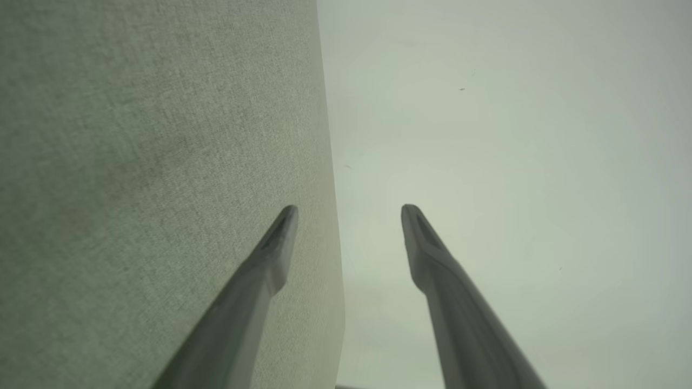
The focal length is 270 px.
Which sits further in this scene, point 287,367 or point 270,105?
point 287,367

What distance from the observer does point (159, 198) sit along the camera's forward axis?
0.12 meters

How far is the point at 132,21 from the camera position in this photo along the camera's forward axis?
101 millimetres

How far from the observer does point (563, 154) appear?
1.553 feet

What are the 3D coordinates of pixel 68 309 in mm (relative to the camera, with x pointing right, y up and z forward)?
(-101, -38, 89)

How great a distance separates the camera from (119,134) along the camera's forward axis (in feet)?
0.33

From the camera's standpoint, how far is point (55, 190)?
3.28 inches

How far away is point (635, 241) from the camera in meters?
0.52

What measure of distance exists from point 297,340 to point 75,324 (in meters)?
0.27

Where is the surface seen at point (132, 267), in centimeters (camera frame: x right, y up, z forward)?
(-9.4, -2.7, 11.1)

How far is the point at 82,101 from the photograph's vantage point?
8.8 centimetres

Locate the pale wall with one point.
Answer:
[513,135]

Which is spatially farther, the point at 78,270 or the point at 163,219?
the point at 163,219

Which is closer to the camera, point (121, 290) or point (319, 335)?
point (121, 290)

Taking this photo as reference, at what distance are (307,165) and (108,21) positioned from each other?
0.807ft

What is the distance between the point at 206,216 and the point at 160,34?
3.62 inches

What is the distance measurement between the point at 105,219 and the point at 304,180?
229mm

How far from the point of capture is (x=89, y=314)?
0.10m
